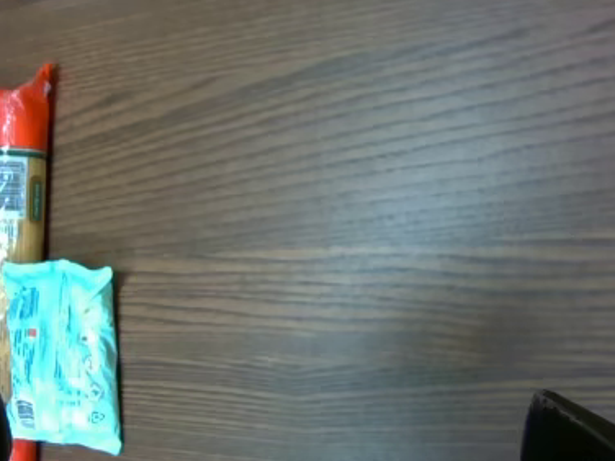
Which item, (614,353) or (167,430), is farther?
(167,430)

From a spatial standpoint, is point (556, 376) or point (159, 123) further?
point (159, 123)

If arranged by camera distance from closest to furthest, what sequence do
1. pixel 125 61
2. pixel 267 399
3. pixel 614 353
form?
pixel 614 353 → pixel 267 399 → pixel 125 61

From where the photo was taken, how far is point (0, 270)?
352 mm

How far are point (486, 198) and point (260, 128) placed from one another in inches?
5.75

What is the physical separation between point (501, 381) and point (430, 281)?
0.221ft

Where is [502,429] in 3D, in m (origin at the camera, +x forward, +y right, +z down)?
(0.310, 0.110, 0.113)

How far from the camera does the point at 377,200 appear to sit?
0.329 meters

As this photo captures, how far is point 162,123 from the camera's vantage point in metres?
0.364

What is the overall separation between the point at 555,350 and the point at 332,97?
0.196m

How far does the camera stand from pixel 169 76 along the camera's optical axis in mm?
364

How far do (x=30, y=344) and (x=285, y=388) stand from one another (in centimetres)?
17.2

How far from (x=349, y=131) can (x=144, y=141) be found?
0.144m

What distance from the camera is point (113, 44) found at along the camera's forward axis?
1.231 ft

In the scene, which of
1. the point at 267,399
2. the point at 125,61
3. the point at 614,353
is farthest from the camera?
the point at 125,61

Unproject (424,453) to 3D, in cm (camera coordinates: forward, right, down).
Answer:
(31.9, 6.8, 13.1)

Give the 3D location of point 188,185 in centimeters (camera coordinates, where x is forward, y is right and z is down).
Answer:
(35.8, -8.2, -3.1)

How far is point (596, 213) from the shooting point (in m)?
0.303

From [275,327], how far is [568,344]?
0.168 m

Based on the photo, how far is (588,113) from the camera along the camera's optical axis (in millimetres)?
305

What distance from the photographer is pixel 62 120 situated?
38.3cm

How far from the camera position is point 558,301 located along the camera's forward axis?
306 millimetres

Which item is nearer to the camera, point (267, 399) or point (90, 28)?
point (267, 399)
